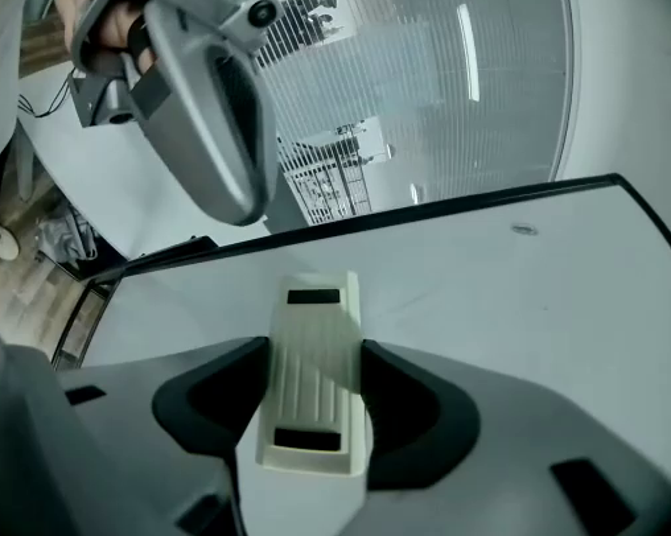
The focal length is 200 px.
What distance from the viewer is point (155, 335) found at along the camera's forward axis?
19.2cm

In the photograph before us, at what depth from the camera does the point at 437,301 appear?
133 millimetres

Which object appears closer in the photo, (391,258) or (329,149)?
(391,258)

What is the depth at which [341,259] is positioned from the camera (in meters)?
0.179

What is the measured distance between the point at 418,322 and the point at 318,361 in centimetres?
7.1

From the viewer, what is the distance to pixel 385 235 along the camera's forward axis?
0.178 m

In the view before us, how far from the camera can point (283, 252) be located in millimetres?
206

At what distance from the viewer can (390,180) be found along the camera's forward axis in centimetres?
86.2

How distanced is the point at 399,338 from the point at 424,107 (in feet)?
2.813

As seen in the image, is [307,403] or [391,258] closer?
[307,403]

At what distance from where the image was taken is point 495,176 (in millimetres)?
780

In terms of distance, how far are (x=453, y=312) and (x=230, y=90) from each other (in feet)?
0.636

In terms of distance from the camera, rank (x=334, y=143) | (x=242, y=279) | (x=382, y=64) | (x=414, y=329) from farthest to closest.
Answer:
(x=334, y=143)
(x=382, y=64)
(x=242, y=279)
(x=414, y=329)

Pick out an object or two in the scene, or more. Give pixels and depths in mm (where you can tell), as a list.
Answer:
- eraser (318, 305): 111 mm
- whiteboard (517, 291)

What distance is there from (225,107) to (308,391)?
0.443 feet

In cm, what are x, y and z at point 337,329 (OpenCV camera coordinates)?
(0.1, 3.3, 10.7)

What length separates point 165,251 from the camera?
0.914 feet

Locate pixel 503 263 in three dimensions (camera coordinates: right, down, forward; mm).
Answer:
(128, -1, 129)
